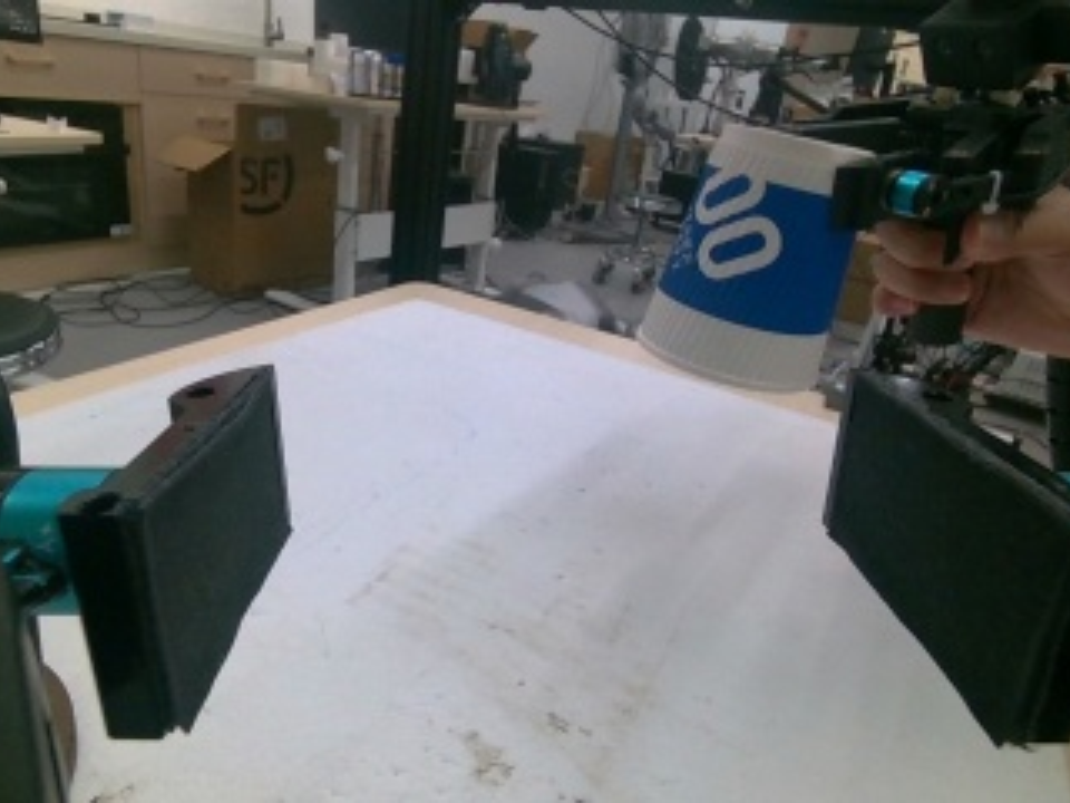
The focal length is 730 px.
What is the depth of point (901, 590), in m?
0.087
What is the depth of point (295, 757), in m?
0.228
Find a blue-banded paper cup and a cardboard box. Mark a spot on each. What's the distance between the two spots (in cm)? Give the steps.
Blue-banded paper cup: pixel (740, 312), depth ≈ 27.4 cm
Cardboard box: pixel (262, 179), depth ≈ 241.7 cm
Gap across the image ≈ 110.3 cm
Depth gap = 241.7 - 27.4 = 214.3 cm
Straight-line distance = sqrt(gap across the image^2 + depth gap^2) = sqrt(110.3^2 + 214.3^2) = 241.0 cm
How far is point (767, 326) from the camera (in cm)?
27.3
